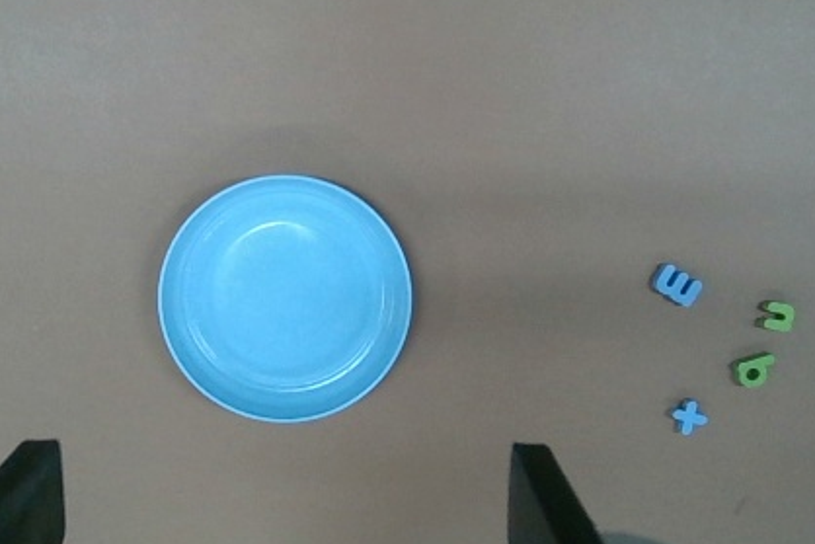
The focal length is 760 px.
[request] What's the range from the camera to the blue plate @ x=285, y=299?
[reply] approx. 24.3 in
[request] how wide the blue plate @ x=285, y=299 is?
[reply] approx. 8.0 in
